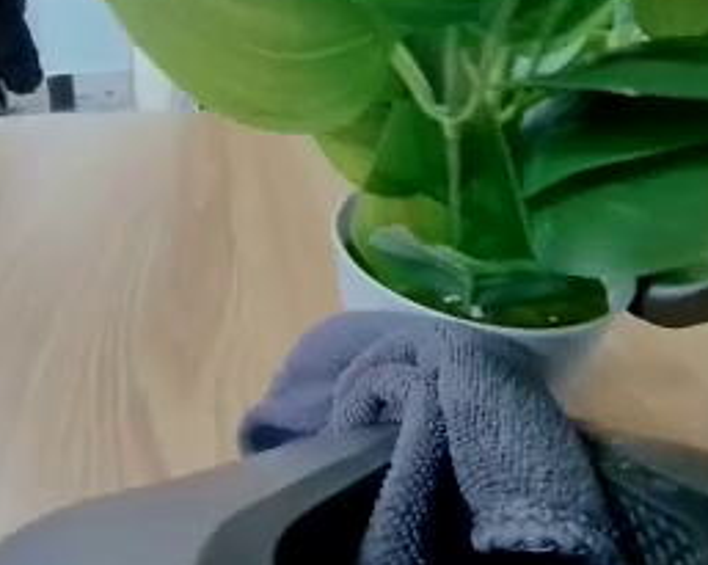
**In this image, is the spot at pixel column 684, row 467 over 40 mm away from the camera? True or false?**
True.

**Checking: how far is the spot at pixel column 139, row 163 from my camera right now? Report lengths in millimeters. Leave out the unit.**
443

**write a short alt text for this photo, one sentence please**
a crumpled cloth held in front of a leafy potted plant on a wooden table.

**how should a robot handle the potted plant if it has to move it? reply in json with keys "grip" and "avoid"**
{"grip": "hold the pot gently but firmly and keep it upright", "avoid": "pulling or squashing the leaves and stems"}

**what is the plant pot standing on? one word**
table

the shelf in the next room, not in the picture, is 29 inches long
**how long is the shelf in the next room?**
29 inches long

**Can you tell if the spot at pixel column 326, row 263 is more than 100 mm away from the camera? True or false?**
True.

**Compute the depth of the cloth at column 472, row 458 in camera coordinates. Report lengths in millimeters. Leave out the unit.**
82

